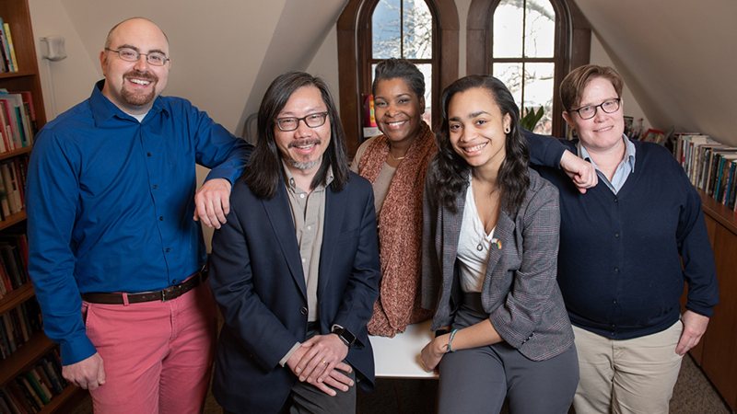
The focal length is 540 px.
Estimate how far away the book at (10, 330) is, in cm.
240.6
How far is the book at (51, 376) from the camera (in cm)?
255.7
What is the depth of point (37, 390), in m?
2.47
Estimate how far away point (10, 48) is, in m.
2.32
